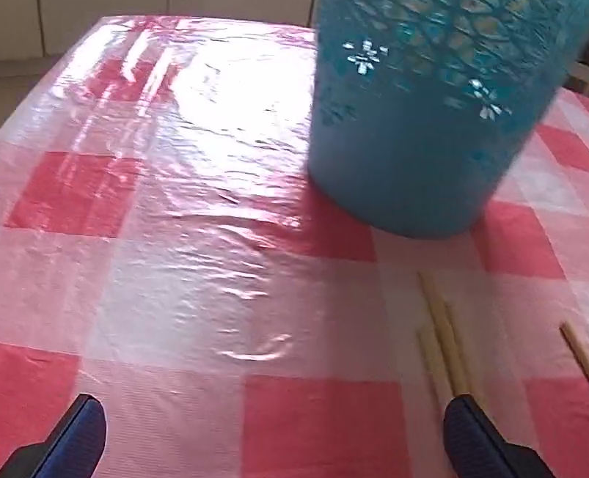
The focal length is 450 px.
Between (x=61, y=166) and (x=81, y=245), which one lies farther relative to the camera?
(x=61, y=166)

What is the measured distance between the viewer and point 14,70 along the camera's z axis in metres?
1.102

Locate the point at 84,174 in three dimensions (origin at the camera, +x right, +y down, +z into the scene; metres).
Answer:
(-0.101, -0.033, 0.201)

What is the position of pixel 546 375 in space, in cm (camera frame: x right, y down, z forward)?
(10.7, 5.5, 16.3)

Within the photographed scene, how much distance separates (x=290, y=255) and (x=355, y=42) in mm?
90

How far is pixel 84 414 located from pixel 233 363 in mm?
61

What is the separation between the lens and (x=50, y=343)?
0.137 m

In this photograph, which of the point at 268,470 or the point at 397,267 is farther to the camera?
the point at 397,267

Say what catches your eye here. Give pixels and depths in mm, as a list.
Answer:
- teal cut-out basket (444, 42): 138 mm

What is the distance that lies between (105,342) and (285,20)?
1.144m

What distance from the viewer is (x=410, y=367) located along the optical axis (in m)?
0.157

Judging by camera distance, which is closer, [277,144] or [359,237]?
[359,237]

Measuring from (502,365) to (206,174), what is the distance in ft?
0.523

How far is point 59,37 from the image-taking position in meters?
1.061

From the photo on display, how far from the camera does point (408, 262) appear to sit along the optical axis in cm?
19.6

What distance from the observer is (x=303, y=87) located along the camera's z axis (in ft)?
0.976

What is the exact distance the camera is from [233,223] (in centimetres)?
19.5

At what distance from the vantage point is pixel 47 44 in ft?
3.508
